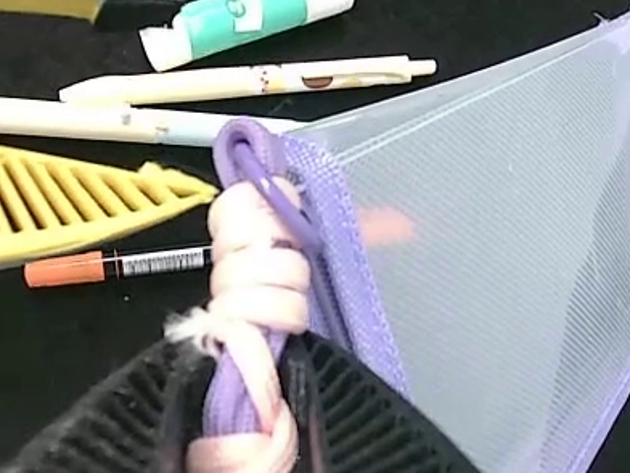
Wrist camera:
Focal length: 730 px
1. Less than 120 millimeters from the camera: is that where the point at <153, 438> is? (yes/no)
yes
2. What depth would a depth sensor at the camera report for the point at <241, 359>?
106 millimeters from the camera.
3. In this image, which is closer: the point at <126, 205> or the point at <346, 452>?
The point at <346, 452> sits closer.
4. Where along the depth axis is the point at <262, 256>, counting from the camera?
Around 115 millimeters.
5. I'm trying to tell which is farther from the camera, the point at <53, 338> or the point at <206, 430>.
Looks like the point at <53, 338>.
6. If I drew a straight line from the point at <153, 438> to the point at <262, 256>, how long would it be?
Looks like 34 millimeters.
